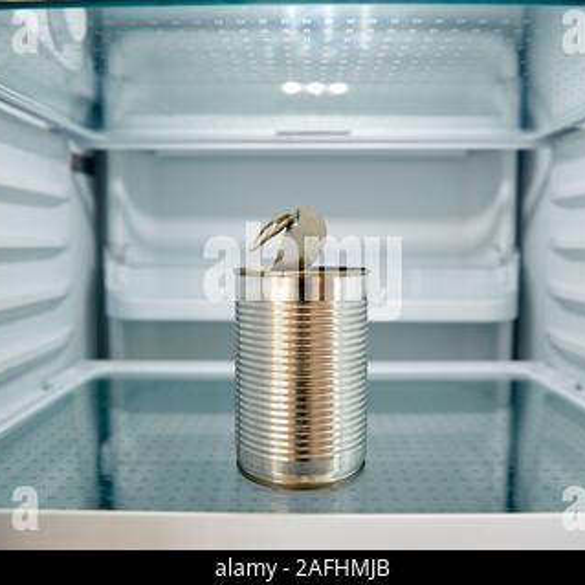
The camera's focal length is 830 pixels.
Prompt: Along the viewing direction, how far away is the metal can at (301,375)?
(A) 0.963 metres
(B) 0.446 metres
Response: (B)

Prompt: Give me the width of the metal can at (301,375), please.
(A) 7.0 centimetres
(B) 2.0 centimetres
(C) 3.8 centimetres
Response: (A)

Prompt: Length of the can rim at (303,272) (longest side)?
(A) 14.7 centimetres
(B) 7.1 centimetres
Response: (B)

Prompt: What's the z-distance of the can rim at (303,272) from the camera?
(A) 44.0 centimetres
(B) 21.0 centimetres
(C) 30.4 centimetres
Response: (A)

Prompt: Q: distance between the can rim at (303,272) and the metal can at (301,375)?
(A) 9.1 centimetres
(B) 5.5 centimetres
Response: (B)

